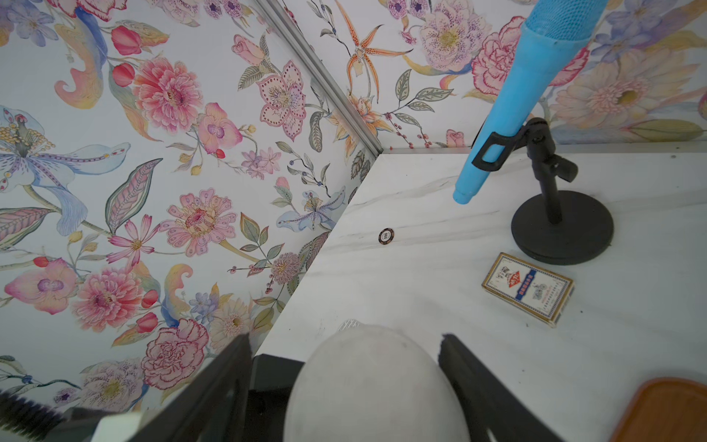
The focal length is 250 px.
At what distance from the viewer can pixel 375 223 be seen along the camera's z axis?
63.0 centimetres

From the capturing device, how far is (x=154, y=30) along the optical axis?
1.599ft

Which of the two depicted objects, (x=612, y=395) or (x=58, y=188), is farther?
(x=58, y=188)

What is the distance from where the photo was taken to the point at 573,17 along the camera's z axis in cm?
17.6

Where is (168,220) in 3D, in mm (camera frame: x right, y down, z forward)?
(-395, 19, 550)

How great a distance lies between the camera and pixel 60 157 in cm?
44.1

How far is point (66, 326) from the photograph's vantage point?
1.576 feet

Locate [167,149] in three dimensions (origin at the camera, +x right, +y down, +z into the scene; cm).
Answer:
(-38.1, -12.4, 52.9)

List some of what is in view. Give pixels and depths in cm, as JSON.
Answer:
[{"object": "black stand", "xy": [562, 229], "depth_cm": 34.6}, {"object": "lid", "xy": [375, 383], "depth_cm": 7.5}, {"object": "little round chip", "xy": [386, 235], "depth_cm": 58.1}]

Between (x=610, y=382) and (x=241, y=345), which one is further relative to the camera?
(x=610, y=382)

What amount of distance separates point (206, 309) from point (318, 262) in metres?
0.301

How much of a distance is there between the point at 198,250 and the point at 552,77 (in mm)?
683

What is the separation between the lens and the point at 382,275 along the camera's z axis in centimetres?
52.5

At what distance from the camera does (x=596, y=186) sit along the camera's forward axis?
0.365 m

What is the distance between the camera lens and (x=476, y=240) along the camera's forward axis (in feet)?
1.431

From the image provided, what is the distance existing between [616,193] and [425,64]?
1.177 feet

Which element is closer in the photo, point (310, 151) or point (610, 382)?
point (610, 382)

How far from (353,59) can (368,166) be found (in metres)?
0.337
